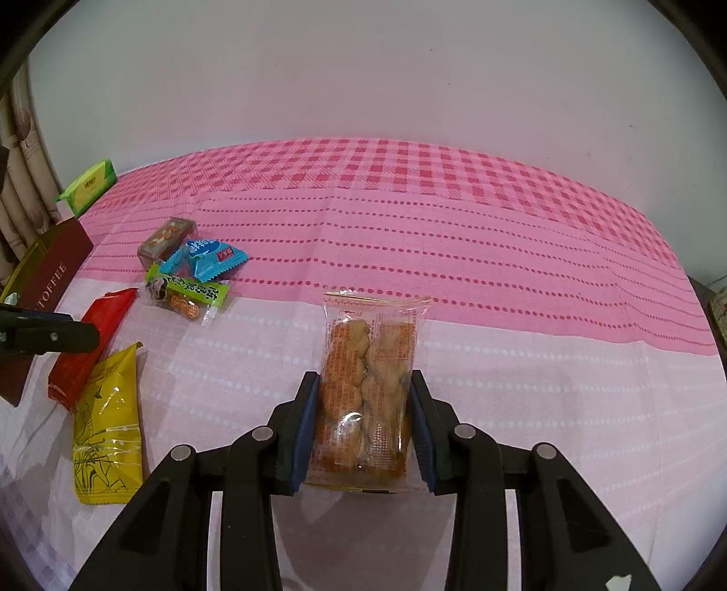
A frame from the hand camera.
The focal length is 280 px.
Input: Determine the distance from the surface at (330, 92) to the surface at (215, 208).
Output: About 0.213 m apart.
Input: What's the camera depth reading for the surface at (570, 348)?
Output: Depth: 0.134 m.
Input: So how far away from us is the surface at (215, 208) in this picture?
Output: Roughly 0.230 m.
Input: Does the camera see the surface at (318, 317) at a greater distance than the surface at (472, 137)?
Output: nope
Input: is the surface at (330, 92) closer than 0.1 m to the camera
Output: nope
Input: Is the surface at (452, 517) or is the surface at (316, 245) the farther one from the camera?
Output: The farther one is the surface at (316, 245).
Input: how far is it the surface at (318, 317) to the surface at (570, 348)
Output: Estimated: 0.152 m.
